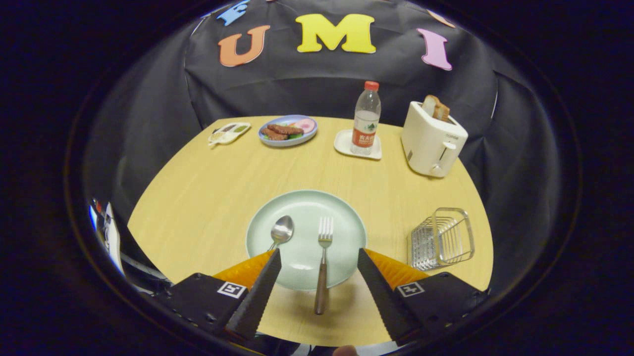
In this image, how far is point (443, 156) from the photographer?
292 millimetres

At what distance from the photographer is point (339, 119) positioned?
23.65 inches

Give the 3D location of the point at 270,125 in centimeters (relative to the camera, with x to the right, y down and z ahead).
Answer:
(-17.5, -22.0, 50.0)

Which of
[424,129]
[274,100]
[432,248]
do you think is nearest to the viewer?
[432,248]

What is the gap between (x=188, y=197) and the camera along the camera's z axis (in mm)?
319

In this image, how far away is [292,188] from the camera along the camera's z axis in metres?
0.346

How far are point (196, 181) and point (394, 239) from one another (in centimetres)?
52.9

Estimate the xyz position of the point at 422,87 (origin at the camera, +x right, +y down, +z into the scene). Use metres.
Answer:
(0.445, -0.471, 0.469)

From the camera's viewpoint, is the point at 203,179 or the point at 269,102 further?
the point at 269,102

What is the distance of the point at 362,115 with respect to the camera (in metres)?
0.329

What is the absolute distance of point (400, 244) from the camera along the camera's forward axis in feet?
0.802

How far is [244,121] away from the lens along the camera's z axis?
63.8 centimetres

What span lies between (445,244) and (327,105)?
2.405 feet

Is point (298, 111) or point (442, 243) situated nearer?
point (442, 243)

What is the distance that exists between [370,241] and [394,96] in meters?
0.663

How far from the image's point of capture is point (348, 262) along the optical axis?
0.720ft

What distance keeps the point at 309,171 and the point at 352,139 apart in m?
0.153

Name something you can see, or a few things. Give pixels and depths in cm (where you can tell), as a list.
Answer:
- round pale green plate (307, 232): 26.6 cm
- dark wooden handle (323, 267): 21.2 cm
- round light-wood table (208, 198): 32.2 cm
- shiny metal spoon (281, 231): 25.5 cm
- silver wire cutlery holder (442, 238)
- small white square tray (344, 143): 46.7 cm
